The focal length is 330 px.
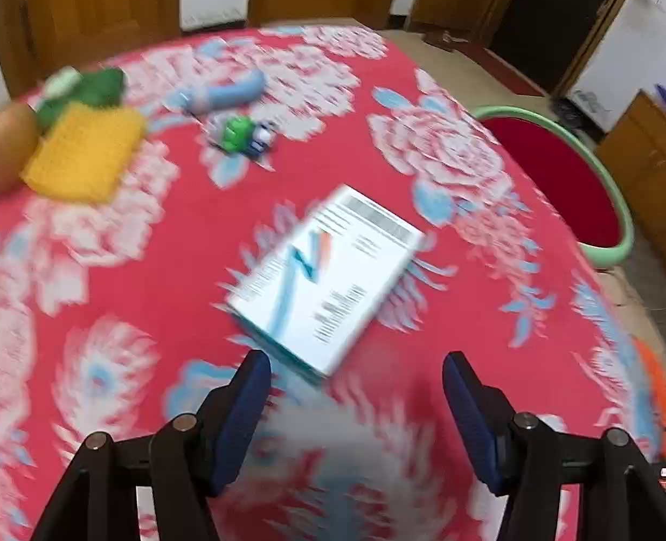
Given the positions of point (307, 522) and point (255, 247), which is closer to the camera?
point (307, 522)

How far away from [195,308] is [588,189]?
47.6cm

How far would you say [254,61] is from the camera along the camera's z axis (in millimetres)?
274

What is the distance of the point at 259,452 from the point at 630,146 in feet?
6.37

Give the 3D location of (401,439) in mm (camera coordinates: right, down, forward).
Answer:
(28, 74, 128)

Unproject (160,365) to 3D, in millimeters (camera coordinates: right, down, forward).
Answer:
(-78, 42, 130)

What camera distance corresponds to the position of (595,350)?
165 mm

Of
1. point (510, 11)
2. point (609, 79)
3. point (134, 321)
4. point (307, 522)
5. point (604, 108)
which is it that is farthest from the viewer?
point (510, 11)

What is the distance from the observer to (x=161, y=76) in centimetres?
24.7

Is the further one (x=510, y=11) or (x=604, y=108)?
(x=510, y=11)

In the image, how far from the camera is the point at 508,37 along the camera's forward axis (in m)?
1.92

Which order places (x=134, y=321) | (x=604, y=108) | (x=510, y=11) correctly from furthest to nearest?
(x=510, y=11)
(x=604, y=108)
(x=134, y=321)

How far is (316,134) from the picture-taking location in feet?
0.73

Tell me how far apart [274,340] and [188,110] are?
0.618 ft

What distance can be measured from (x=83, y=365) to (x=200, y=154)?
146 millimetres

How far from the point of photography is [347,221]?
0.528 feet

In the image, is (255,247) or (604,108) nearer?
(255,247)

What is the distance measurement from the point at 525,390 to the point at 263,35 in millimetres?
425

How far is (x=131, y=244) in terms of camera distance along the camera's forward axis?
15.7 centimetres

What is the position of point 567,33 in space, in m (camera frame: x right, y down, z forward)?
(1.646, -1.743, 1.468)

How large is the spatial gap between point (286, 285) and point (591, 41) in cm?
255.5

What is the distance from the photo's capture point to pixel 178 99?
22.8 cm

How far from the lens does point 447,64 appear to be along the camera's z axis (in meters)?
1.66
